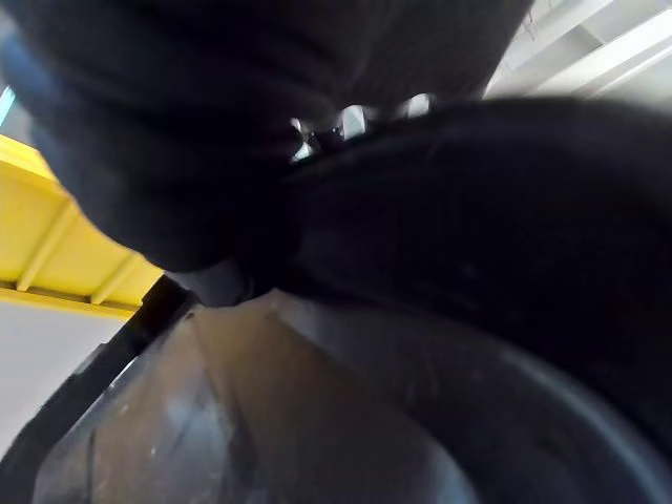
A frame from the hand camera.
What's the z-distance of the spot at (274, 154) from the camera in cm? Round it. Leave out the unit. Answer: 6
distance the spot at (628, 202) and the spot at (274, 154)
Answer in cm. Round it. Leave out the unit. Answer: 7
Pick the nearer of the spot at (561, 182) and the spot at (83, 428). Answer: spot at (561, 182)
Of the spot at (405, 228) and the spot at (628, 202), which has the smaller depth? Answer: spot at (628, 202)
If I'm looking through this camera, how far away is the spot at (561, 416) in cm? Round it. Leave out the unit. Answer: 6
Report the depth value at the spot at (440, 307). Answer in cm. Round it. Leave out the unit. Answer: 10
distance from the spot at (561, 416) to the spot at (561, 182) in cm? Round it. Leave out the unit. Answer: 5
